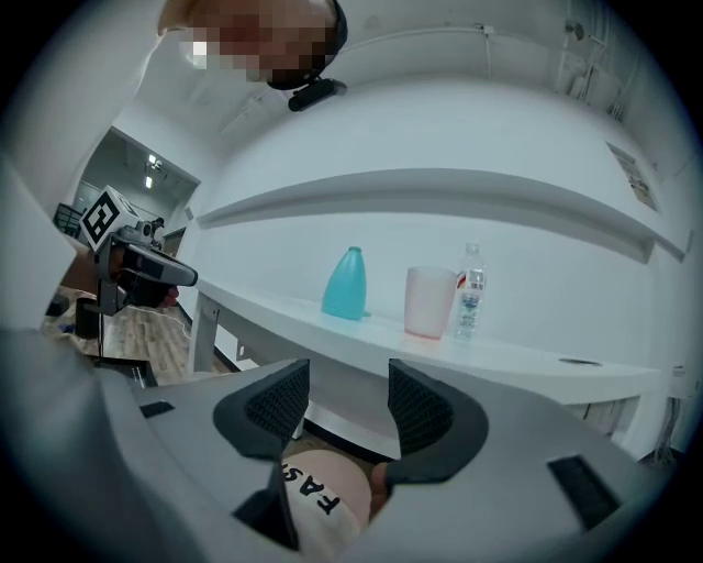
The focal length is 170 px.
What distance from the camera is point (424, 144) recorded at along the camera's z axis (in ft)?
2.33

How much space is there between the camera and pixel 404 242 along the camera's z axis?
80.0 centimetres

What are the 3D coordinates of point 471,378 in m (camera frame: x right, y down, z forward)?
(0.088, 0.071, 0.093)

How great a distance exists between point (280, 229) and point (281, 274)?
0.39 metres

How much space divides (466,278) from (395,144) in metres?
0.91

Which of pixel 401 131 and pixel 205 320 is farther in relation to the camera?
pixel 401 131

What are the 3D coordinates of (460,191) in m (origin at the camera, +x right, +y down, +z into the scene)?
(0.596, -0.471, 0.728)

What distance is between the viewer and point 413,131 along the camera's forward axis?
2.504 feet

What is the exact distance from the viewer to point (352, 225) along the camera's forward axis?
0.95 meters

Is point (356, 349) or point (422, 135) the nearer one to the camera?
point (356, 349)

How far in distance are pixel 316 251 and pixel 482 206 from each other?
96.3 cm

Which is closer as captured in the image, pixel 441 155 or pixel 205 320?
pixel 205 320

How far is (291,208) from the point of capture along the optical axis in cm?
122.9

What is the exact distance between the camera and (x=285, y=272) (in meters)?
1.07

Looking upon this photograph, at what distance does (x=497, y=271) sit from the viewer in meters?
0.59

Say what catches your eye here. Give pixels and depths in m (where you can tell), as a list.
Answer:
- teal container (347, 284): 0.301 m
- white worktop (274, 309): 0.178 m
- clear water bottle (470, 290)

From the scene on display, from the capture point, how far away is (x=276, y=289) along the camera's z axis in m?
1.07

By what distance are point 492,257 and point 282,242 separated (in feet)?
4.19
